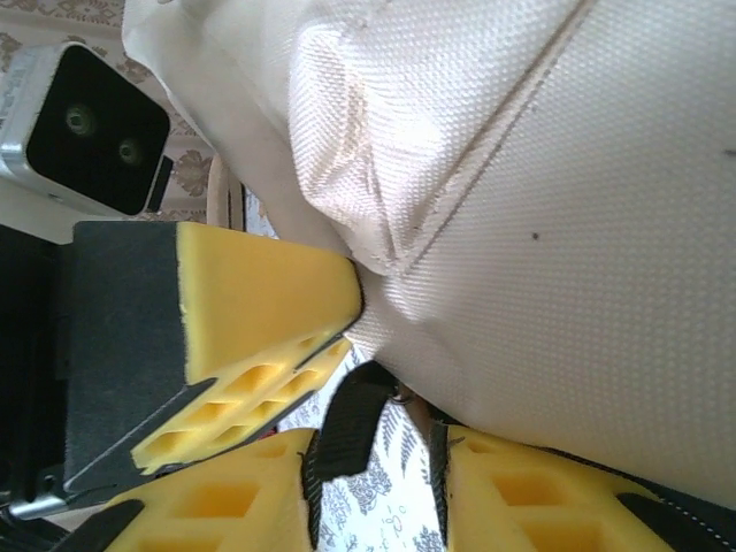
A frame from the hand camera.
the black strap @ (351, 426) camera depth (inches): 3.4
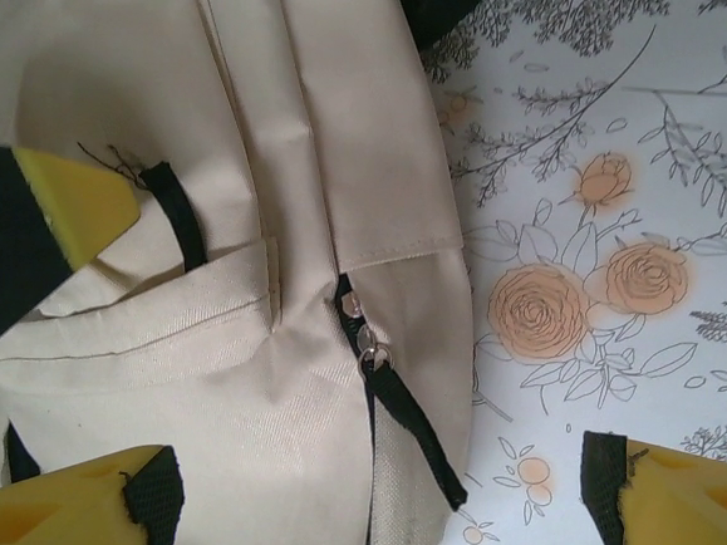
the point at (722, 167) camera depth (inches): 6.4
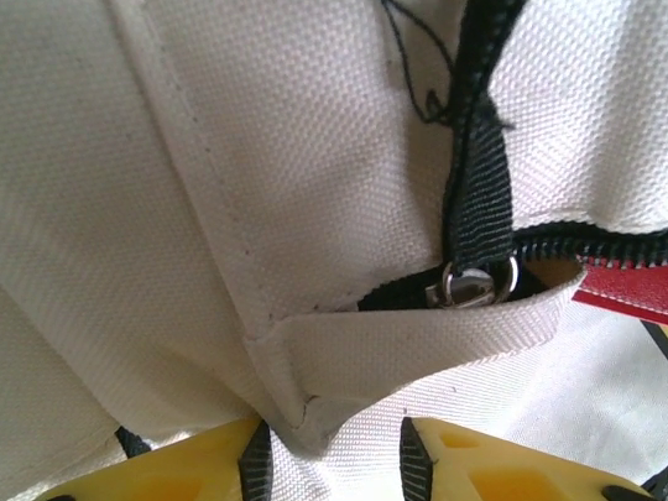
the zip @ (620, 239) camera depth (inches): 3.0
